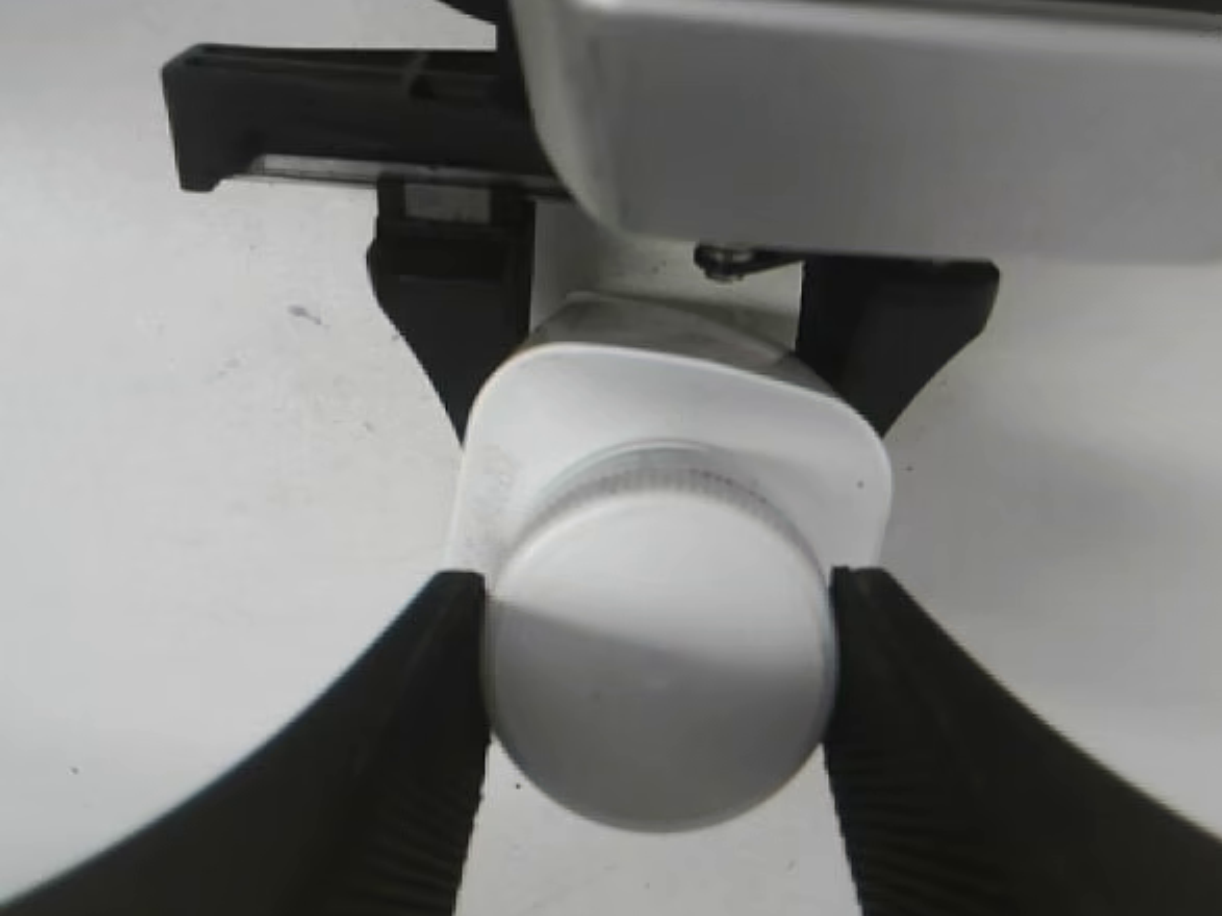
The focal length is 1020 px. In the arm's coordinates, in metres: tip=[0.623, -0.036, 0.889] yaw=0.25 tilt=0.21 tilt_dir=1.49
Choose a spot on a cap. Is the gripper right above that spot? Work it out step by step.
Cap: pixel (660, 673)
Where the gripper would land: (661, 651)
Gap right in the picture ~ -0.001 m
Gap up in the picture ~ 0.004 m
Picture right, in the arm's axes = (cos(yaw), sin(yaw)) = (cos(0.25), sin(0.25)) = (0.969, 0.247)
Picture up, in the arm's axes = (-sin(yaw), cos(yaw)) = (-0.247, 0.969)
Move = gap right * picture right + gap up * picture up = -0.001 * (0.969, 0.247) + 0.004 * (-0.247, 0.969) = (-0.002, 0.004) m
Target = tip + move = (0.623, -0.036) + (-0.002, 0.004) = (0.621, -0.032) m
Length of the move = sqrt((-0.002)**2 + 0.004**2) = 0.004 m
Lined up (within 0.02 m)? 0.004 < 0.02, so yes
